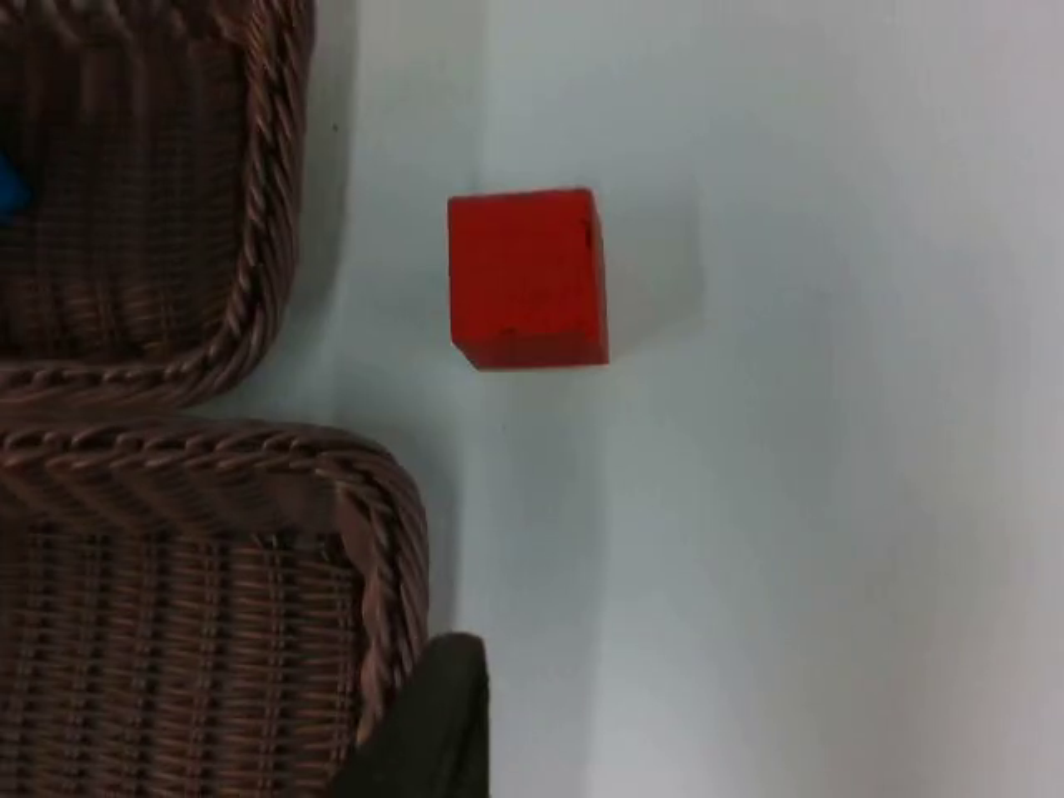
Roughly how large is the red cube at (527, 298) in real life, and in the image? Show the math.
True size ≈ 6.1 cm
Edge pixels: (521, 193), (531, 368)
Size in pixels = √((531 - 521)² + (368 - 193)²) = 175 px
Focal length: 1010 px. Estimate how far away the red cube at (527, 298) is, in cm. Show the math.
Depth = focal length · true size / size in pixels = 1010 · 6.1 / 175 = 35.2 cm
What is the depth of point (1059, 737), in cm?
32.0
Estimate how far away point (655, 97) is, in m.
0.385
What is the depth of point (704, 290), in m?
0.366
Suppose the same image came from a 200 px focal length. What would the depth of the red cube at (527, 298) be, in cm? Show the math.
Depth = focal length · true size / size in pixels = 200 · 6.1 / 175 = 7.0 cm
